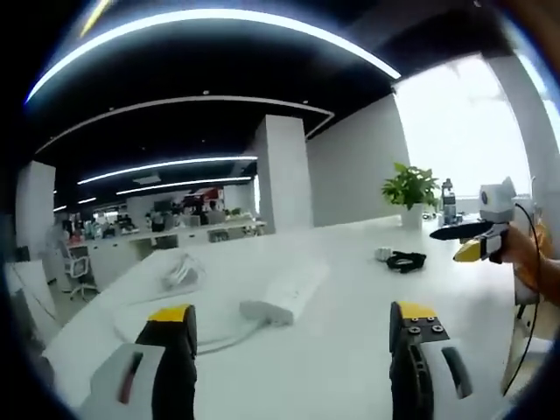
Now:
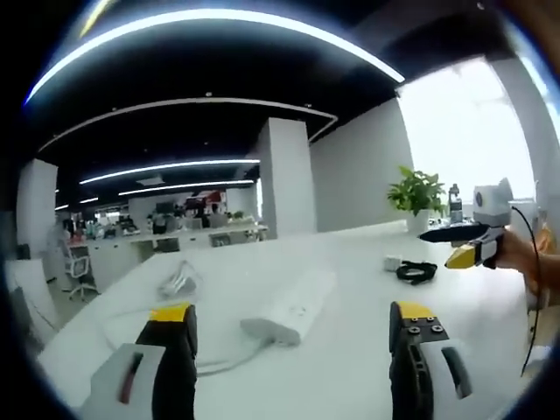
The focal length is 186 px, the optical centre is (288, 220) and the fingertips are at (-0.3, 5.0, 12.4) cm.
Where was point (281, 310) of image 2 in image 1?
[277, 293]
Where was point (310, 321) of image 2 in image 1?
[303, 303]
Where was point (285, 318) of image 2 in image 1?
[280, 300]
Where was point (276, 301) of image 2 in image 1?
[272, 286]
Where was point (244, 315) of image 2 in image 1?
[243, 298]
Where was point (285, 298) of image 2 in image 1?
[281, 284]
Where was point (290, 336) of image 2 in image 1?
[285, 316]
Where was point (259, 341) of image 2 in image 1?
[257, 322]
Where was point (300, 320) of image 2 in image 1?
[294, 302]
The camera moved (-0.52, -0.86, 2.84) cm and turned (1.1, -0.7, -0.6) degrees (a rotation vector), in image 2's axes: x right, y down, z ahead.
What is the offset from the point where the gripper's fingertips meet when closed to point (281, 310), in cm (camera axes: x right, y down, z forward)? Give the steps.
Match in image 1: (277, 293)
Lens distortion: too large to triangulate
Depth ≈ 23.8 cm
Right of the camera ≈ -1.0 cm
Down from the camera ≈ 12.6 cm
From the fingertips = (right, down, depth) − fingertips = (-1.0, 12.6, 23.8) − (-0.3, 5.0, 12.4) = (-0.7, 7.6, 11.4) cm
Is that point where the fingertips would close? no
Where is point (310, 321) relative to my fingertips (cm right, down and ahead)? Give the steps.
Match in image 1: (303, 303)
Lens distortion: too large to triangulate
Depth ≈ 23.2 cm
Right of the camera ≈ 3.1 cm
Down from the camera ≈ 14.3 cm
From the fingertips = (right, down, depth) − fingertips = (3.1, 14.3, 23.2) − (-0.3, 5.0, 12.4) = (3.4, 9.3, 10.8) cm
Is that point where the fingertips would close? no
